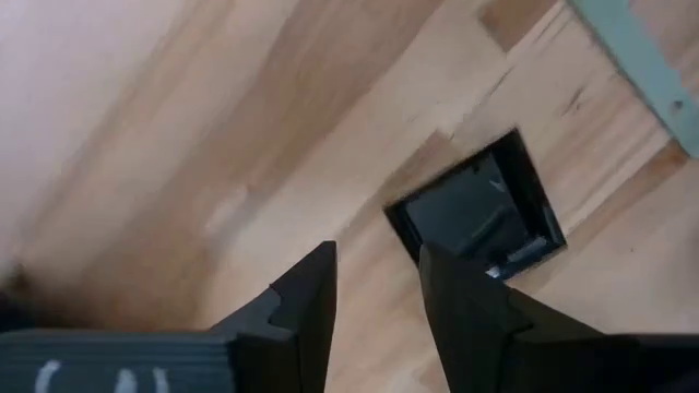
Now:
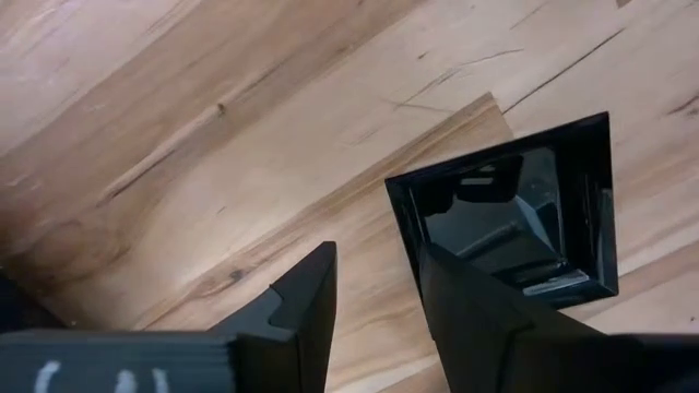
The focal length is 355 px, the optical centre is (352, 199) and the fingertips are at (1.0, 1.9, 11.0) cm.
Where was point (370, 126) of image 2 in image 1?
[363, 171]
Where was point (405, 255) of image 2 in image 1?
[410, 260]
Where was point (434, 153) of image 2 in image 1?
[411, 179]
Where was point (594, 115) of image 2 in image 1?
[509, 130]
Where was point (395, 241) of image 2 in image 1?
[401, 251]
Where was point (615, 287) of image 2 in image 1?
[563, 241]
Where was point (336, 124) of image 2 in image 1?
[338, 176]
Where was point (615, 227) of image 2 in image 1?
[549, 200]
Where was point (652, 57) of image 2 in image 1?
[537, 81]
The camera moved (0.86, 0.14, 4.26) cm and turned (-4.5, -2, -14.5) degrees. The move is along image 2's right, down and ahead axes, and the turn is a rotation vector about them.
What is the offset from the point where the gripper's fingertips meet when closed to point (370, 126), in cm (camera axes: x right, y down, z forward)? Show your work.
Same point in image 1: (363, 171)
Lens distortion: small
Corrected for the turn = (363, 171) rotated by (4.5, 2, 14.5) degrees = (386, 148)
Parallax in y = 148 - 126 = 22 px
Pixels from centre = 148 - 199 = -51 px
Depth = (focal length × move down - pixels from centre × move ahead) / parallax = (355 × 0.14 - (-51) × 4.26) / 22 = (49.7 - (-217.26)) / 22 = 266.96 / 22 = 12.1 cm
Right of the camera = (x - centre x) × depth / focal length = (370 - 352) × 12.1 / 355 = 0.6 cm
Down from the camera = (y - centre y) × depth / focal length = (126 - 199) × 12.1 / 355 = -2.5 cm
Offset = (right, down, depth) - fingertips = (0.6, -2.5, 12.1) - (1.0, 1.9, 11.0) = (-0.4, -4.4, 1.1) cm
Between the fingers? no
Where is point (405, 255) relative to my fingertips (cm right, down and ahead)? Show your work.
Same point in image 1: (410, 260)
Lens distortion: small
Corrected for the turn = (410, 260) rotated by (4.5, 2, 14.5) degrees = (408, 246)
Parallax in y = 246 - 255 = -9 px, too small to triangulate
Estimated depth ≈ 13.3 cm
Right of the camera = (x - centre x) × depth / focal length = (405 - 352) × 13.3 / 355 = 2.0 cm
Down from the camera = (y - centre y) × depth / focal length = (255 - 199) × 13.3 / 355 = 2.1 cm
Offset = (right, down, depth) - fingertips = (2.0, 2.1, 13.3) - (1.0, 1.9, 11.0) = (1.0, 0.2, 2.3) cm
Between the fingers? no
